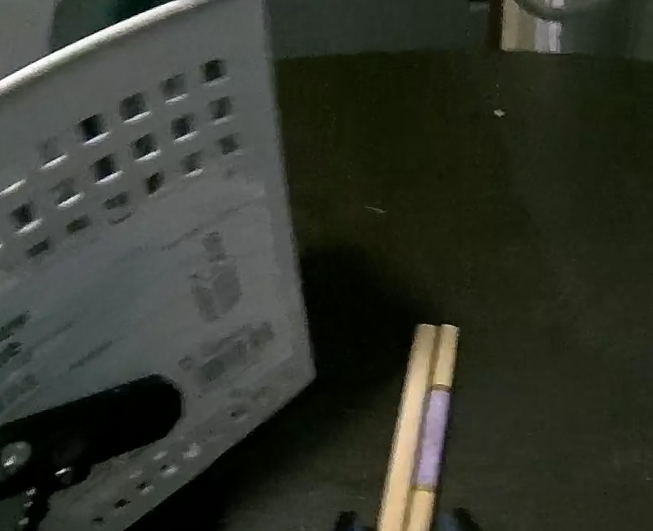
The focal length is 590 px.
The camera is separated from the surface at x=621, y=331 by 216 millimetres.
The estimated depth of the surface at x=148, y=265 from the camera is 140 millimetres.
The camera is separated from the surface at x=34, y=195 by 112 millimetres.
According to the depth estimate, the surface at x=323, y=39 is 1080 millimetres from the camera.
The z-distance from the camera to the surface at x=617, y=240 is 259 millimetres.
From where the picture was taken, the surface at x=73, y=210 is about 119 millimetres away.
